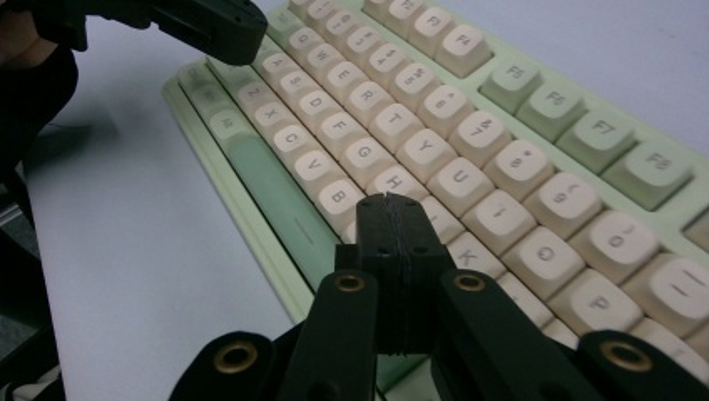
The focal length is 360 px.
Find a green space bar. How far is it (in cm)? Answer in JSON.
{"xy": [308, 238], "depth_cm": 13.3}
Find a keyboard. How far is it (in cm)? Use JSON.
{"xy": [385, 101], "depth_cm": 15.6}
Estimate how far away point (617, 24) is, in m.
0.196
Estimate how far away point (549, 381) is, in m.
0.046
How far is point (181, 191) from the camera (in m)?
0.191
